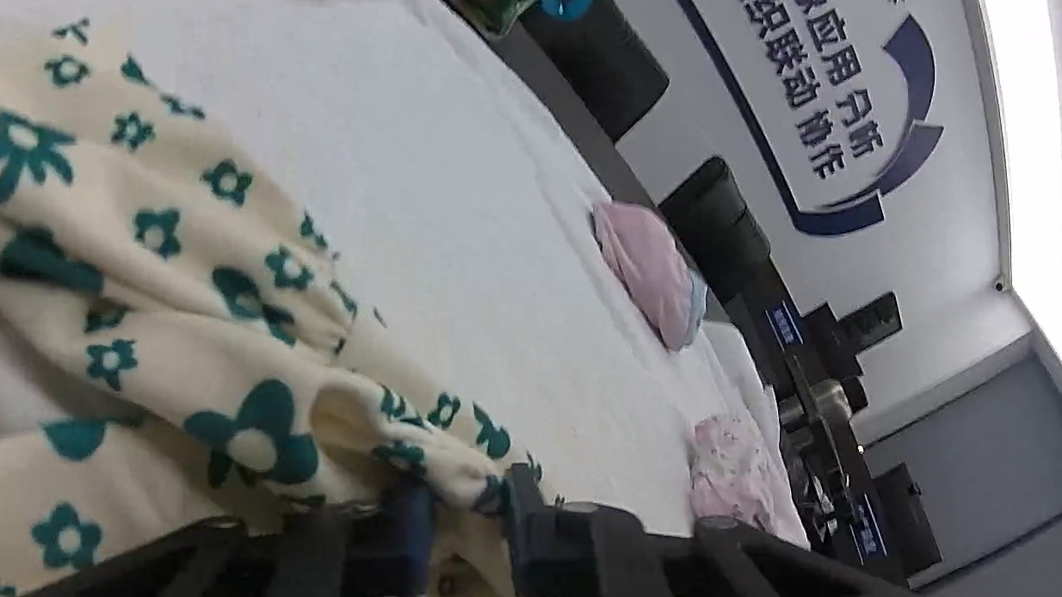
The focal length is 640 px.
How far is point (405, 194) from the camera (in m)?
0.330
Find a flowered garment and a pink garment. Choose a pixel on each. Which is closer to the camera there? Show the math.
Flowered garment: pixel (103, 215), depth ≈ 12.6 cm
Pink garment: pixel (643, 258), depth ≈ 64.5 cm
Comparison: 12.6 < 64.5
Closer: flowered garment
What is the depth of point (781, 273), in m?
3.615
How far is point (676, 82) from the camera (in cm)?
276.4
